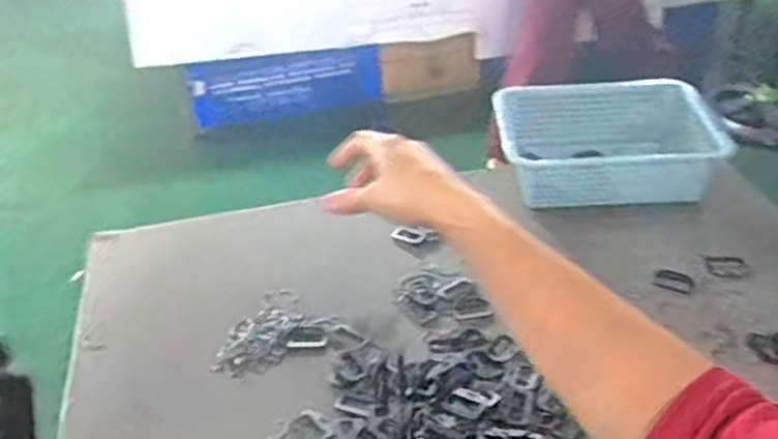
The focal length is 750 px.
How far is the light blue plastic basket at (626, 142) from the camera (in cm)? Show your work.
Opposite edges: (504, 155), (737, 145)
True span ≈ 43.1 cm
Span in pixels = √((737 − 504)² + (155 − 145)²) = 233 px
Depth = focal length × true span / span in pixels = 750 × 43.1 / 233 = 138.7 cm
